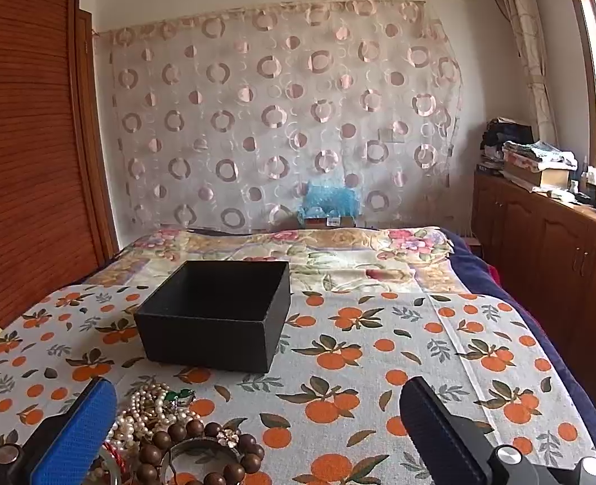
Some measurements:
What's the depth of the spot at pixel (316, 247) in this frame? Roughly is fine. 1.4 m
Can you estimate how far the spot at pixel (471, 44) is from the spot at pixel (10, 296)? Roughly is fine. 2.7 m
For this photo, is the spot at pixel (10, 296) or the spot at pixel (194, 58) closer to the camera? the spot at pixel (10, 296)
